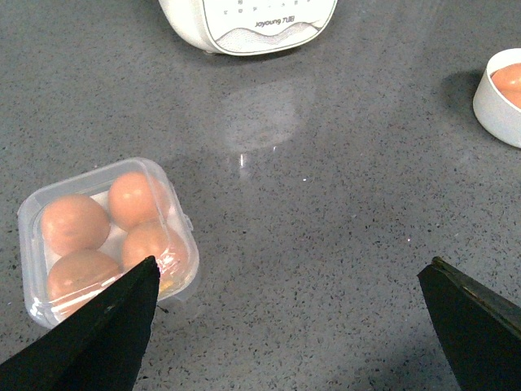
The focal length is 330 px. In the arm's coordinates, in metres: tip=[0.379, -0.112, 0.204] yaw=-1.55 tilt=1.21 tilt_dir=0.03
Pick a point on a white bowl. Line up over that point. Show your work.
White bowl: pixel (498, 116)
Going straight down, the gripper lands at: (274, 374)
Gap right in the image ≈ 0.229 m
Gap up in the image ≈ 0.225 m
Image right, in the arm's axes = (cos(yaw), sin(yaw)) = (cos(-1.55), sin(-1.55)) = (0.021, -1.000)
Image up, in the arm's axes = (-sin(yaw), cos(yaw)) = (1.000, 0.021)
Move = gap right × image right + gap up × image up = 0.229 × (0.021, -1.000) + 0.225 × (1.000, 0.021) = (0.230, -0.224) m
Target = tip + move = (0.379, -0.112) + (0.230, -0.224) = (0.609, -0.336) m
Distance to move = √(0.230² + (-0.224)²) = 0.321 m
Lined up before the move (within 0.02 m)? 0.321 ≥ 0.02, so no
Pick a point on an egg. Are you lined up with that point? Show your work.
Egg: pixel (75, 221)
Going straight down, the gripper lands at: (274, 374)
Gap right in the image ≈ -0.130 m
Gap up in the image ≈ 0.073 m
Image right, in the arm's axes = (cos(yaw), sin(yaw)) = (cos(-1.55), sin(-1.55)) = (0.021, -1.000)
Image up, in the arm's axes = (-sin(yaw), cos(yaw)) = (1.000, 0.021)
Move = gap right × image right + gap up × image up = -0.130 × (0.021, -1.000) + 0.073 × (1.000, 0.021) = (0.070, 0.132) m
Target = tip + move = (0.379, -0.112) + (0.070, 0.132) = (0.449, 0.020) m
Distance to move = √(0.070² + 0.132²) = 0.149 m
Lined up (within 0.02 m)? 0.149 ≥ 0.02, so no
